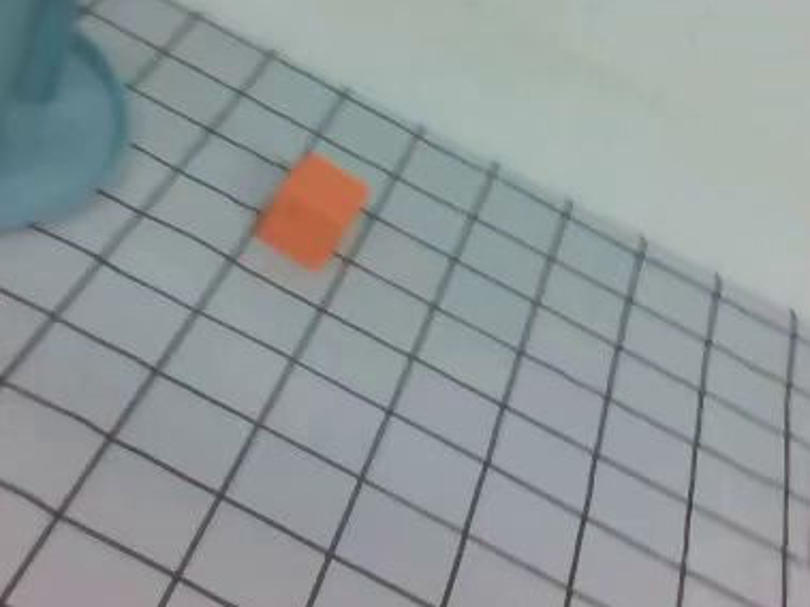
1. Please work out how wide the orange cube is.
Something like 0.038 m.
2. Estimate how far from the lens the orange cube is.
Close to 0.618 m.
